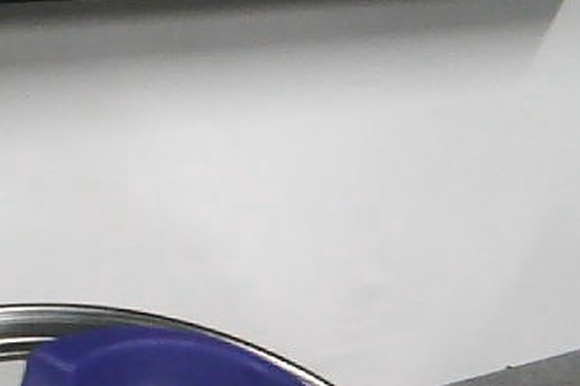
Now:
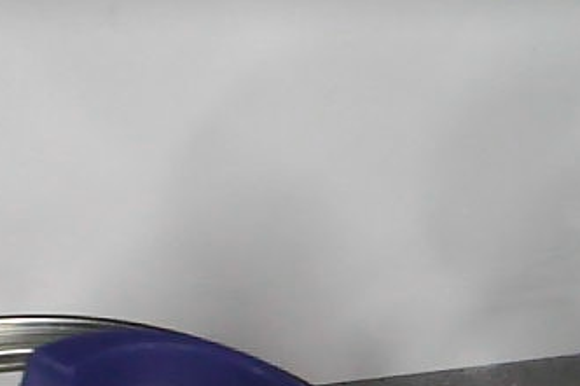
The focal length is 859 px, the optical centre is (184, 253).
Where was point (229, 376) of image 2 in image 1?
moved
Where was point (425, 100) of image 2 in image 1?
[215, 189]
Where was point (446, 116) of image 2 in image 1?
[237, 200]
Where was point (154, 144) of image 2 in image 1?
out of view
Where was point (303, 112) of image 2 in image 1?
[103, 212]
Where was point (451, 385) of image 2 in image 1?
out of view
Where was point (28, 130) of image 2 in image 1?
out of view
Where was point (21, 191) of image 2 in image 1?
out of view
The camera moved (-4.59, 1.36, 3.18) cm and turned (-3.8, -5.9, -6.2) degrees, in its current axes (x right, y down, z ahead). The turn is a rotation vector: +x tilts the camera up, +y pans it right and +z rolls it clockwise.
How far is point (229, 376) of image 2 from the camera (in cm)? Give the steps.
In image 1: it moved, so can't triangulate
Depth ≈ 12.5 cm
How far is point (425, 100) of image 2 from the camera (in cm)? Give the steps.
In image 1: (215, 189)
Lens distortion: small
Corrected for the turn = (215, 189) rotated by (3.8, 5.9, 6.2) degrees = (315, 139)
Shift in x = 315 − 425 = -110 px
Pixels from centre = 315 − 184 = 131 px
Depth = (focal length × move right − pixels from centre × move ahead) / shift = (859 × (-4.59) − 131 × 3.18) / (-110) = (-3942.81 − 416.58) / (-110) = -4359.39 / (-110) = 39.6 cm
